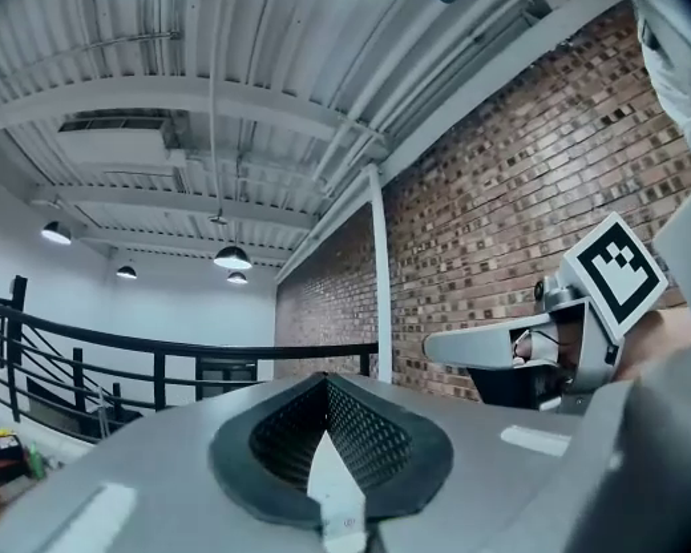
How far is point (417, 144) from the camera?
144.4cm

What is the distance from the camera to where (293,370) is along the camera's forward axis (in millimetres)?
3837

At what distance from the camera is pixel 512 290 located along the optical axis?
0.83 meters

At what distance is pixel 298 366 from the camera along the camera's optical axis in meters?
3.54

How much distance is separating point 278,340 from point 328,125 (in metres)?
5.50

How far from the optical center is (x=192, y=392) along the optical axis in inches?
183.05

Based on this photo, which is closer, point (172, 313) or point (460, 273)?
point (460, 273)

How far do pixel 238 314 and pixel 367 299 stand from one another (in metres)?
5.01

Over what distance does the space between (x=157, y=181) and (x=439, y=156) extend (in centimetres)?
355.0

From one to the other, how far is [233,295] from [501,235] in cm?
625.2

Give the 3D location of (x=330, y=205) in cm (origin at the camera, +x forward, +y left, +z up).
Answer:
(314.6, 23.7, 115.8)

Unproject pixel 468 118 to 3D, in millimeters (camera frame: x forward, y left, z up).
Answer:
(1023, -829, 1025)

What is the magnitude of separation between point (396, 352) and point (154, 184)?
3836 millimetres

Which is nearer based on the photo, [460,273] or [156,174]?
[460,273]

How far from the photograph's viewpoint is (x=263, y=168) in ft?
6.41

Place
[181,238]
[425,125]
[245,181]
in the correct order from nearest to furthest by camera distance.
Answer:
[425,125] → [245,181] → [181,238]

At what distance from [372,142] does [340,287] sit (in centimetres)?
160.1

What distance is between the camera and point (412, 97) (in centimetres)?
115.1

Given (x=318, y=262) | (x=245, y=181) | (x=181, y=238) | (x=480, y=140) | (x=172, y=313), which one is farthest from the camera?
(x=172, y=313)

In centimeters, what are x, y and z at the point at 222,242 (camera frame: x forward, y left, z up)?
(439.3, 302.8, 85.3)

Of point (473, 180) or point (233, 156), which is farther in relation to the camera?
point (233, 156)

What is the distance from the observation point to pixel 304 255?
391.1cm

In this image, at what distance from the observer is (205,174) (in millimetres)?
2183
